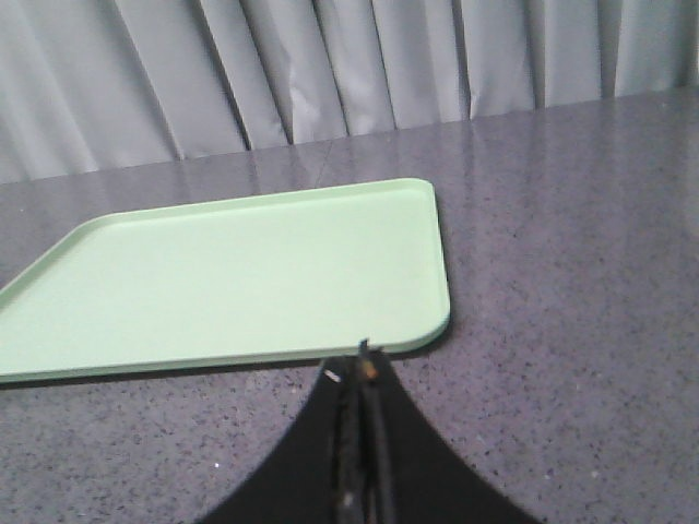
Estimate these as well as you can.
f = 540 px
lateral move to align with the light-green tray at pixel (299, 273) ... Left: 4.2cm.
the light-green tray depth (from camera) ... 42.9cm.
